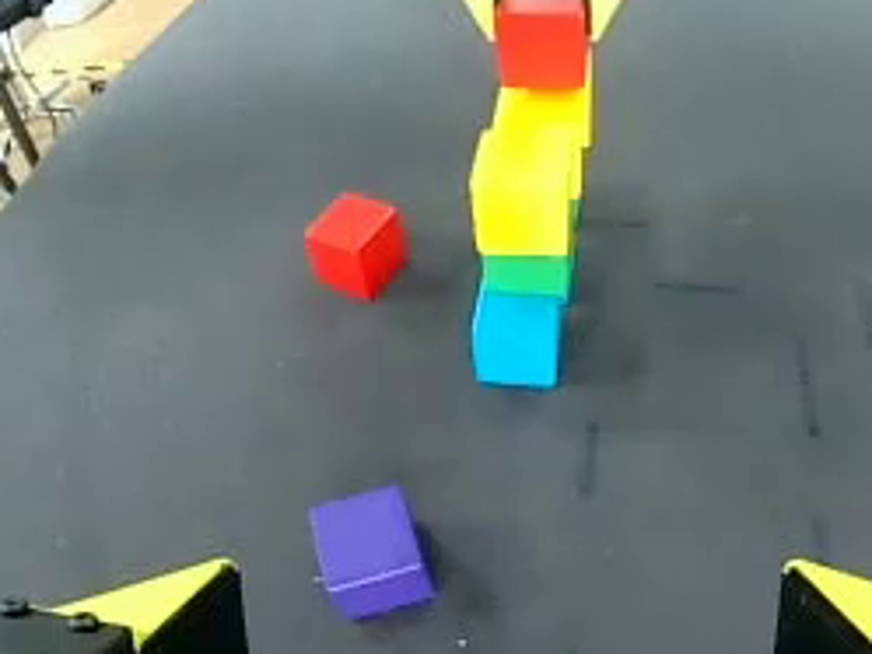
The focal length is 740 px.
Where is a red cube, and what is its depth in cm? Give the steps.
Location: (541, 33)
Opposite edges: (495, 38), (586, 38)
Size in the image = 586 - 495 = 91 px
Real size ≈ 3.2 cm
Distance from the camera = focal length * real size / size in the image = 740 * 3.2 / 91 = 26.0 cm
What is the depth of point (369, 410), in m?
0.28
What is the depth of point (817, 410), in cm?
26.6
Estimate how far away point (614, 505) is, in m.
0.25
